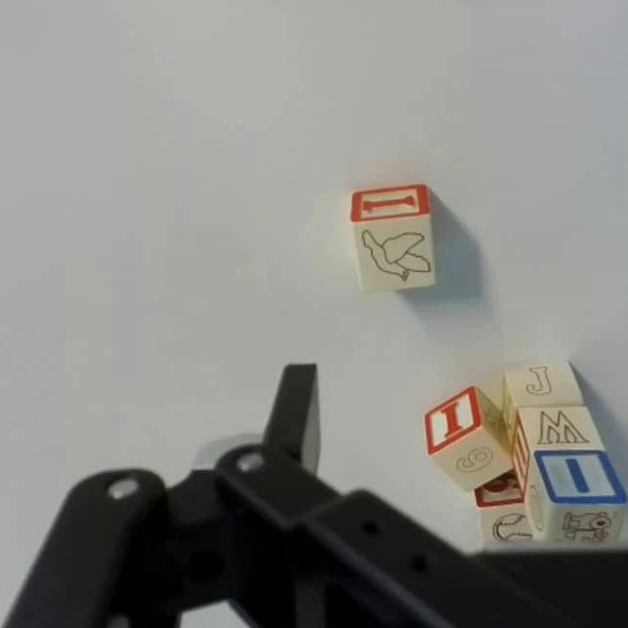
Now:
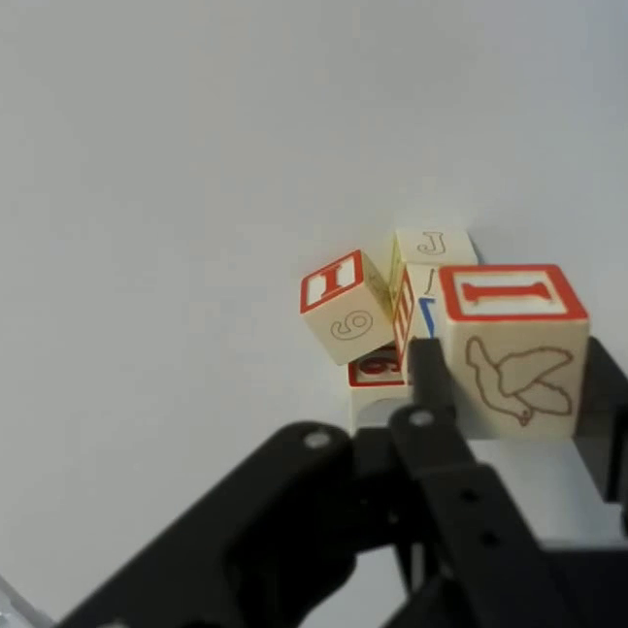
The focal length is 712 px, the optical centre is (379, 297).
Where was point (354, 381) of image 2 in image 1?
[481, 502]
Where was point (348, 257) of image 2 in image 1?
[464, 394]
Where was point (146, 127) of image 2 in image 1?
[282, 315]
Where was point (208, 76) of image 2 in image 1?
[329, 270]
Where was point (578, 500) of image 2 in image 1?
out of view
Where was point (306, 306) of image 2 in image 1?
[432, 446]
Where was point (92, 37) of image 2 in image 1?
[233, 255]
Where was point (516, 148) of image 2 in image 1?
[607, 289]
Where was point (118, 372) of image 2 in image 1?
hidden
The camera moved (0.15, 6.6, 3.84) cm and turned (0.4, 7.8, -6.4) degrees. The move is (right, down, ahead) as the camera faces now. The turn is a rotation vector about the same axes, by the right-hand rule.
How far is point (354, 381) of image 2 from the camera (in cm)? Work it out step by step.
Same point in image 1: (481, 502)
Lens distortion: small
Corrected for the turn = (481, 502) rotated by (-0.4, -7.8, 6.4) degrees = (360, 510)
Disparity in y = 510 - 381 = 129 px
Pixels from centre = 510 - 297 = 213 px
Depth = (focal length * move down - pixels from centre * move ahead) / disparity = (712 * 6.6 - 213 * 3.84) / 129 = (4699.2 - 817.92) / 129 = 3881.28 / 129 = 30.1 cm
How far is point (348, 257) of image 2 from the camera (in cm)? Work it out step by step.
Same point in image 1: (464, 394)
Lens distortion: small
Corrected for the turn = (464, 394) rotated by (-0.4, -7.8, 6.4) degrees = (355, 402)
Disparity in y = 402 - 257 = 145 px
Pixels from centre = 402 - 297 = 105 px
Depth = (focal length * move down - pixels from centre * move ahead) / disparity = (712 * 6.6 - 105 * 3.84) / 145 = (4699.2 - 403.2) / 145 = 4296 / 145 = 29.6 cm
